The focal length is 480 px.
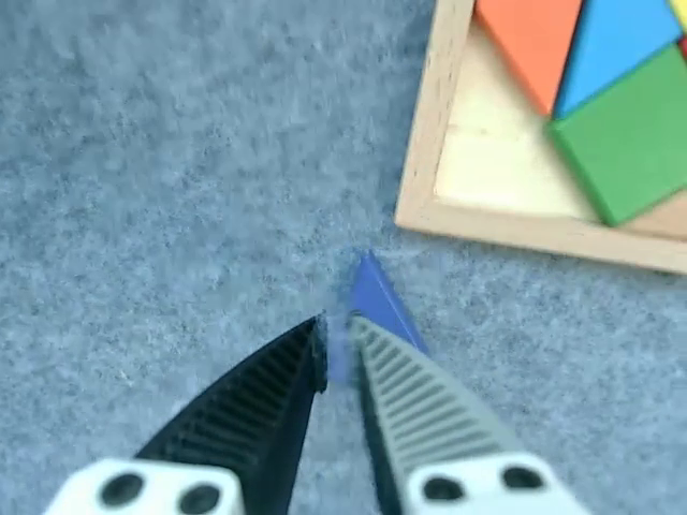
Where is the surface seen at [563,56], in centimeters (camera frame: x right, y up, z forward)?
(5.8, 5.3, 12.7)

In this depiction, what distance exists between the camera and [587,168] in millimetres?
134

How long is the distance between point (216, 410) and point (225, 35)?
0.346ft

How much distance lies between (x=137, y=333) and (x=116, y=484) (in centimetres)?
10.6

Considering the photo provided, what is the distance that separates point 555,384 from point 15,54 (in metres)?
0.203

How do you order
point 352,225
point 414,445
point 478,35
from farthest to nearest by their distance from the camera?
point 352,225, point 478,35, point 414,445

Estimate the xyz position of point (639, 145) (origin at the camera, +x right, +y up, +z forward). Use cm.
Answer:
(8.0, 3.0, 13.1)

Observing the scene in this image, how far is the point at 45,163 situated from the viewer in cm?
15.7

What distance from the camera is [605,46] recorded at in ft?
0.410

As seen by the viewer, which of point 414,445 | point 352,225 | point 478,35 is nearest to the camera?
point 414,445

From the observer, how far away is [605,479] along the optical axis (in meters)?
0.176

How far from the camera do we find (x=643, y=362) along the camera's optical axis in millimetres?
161

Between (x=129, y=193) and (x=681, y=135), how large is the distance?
162 mm

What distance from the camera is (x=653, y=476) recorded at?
17.4 centimetres

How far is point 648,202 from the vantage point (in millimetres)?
135

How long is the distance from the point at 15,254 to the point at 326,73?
0.403ft

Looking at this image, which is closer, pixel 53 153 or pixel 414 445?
pixel 414 445

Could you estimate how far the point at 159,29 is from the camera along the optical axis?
142 mm

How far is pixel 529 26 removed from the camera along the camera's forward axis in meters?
0.126

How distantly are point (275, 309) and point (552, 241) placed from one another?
9.1 cm

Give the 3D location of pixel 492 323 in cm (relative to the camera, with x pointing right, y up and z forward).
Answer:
(5.0, -2.2, 16.1)

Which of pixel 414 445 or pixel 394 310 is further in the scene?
pixel 394 310
